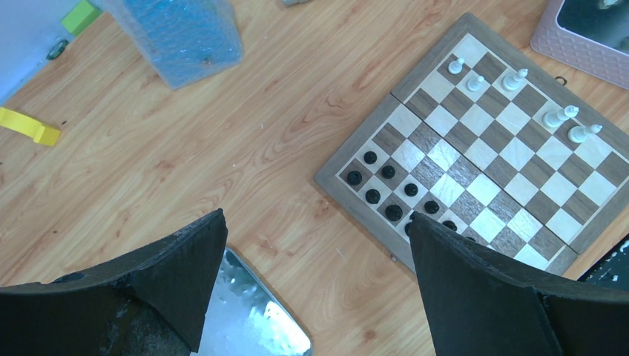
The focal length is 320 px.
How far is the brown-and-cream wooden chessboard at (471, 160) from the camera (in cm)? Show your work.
Actual size ~ 28.5 cm
Edges: (393, 90), (577, 255)
Size in pixels = sqrt((577 - 393)**2 + (255 - 90)**2) = 247 px
Distance from the camera = focal length * actual size / size in pixels = 320 * 28.5 / 247 = 36.9 cm
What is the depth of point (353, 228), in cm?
41.2
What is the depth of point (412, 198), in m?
0.38
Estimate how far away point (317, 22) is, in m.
0.44
